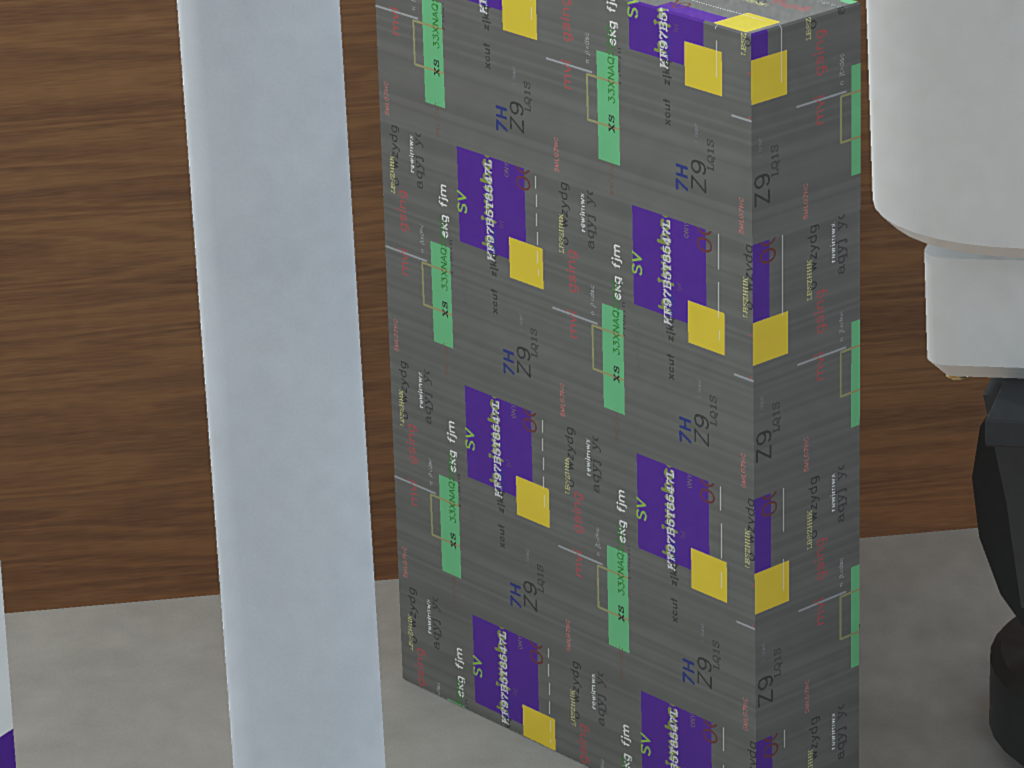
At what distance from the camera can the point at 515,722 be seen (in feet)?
5.511

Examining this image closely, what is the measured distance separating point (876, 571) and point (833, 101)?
1.164 ft

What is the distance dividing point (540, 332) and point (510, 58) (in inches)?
4.09

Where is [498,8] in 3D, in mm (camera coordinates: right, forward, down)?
(-5, 1572, -136)

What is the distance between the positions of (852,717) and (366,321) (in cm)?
35.0

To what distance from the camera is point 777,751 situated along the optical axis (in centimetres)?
158.1

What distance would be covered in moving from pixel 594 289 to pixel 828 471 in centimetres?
10.8

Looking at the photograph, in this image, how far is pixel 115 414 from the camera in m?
1.856

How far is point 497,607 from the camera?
5.475 ft

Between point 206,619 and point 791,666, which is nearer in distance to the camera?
point 791,666

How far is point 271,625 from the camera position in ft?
3.991

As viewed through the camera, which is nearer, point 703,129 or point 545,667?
point 703,129

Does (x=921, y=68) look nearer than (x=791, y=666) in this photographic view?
Yes

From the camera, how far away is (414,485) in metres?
1.689

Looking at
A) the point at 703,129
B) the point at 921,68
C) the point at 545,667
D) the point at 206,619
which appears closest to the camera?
the point at 921,68

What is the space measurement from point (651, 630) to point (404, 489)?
0.141 metres

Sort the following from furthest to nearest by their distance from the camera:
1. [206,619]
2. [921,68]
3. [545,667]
1. [206,619]
2. [545,667]
3. [921,68]

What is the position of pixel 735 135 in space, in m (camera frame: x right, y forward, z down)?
(0.077, 1.493, -0.086)

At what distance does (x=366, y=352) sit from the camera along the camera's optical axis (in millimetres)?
1863

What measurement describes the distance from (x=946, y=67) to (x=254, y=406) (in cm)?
36.5

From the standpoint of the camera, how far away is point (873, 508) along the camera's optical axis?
192.7cm

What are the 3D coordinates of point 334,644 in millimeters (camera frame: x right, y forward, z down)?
(-50, 1220, 73)

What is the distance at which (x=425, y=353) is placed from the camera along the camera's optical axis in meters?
1.661
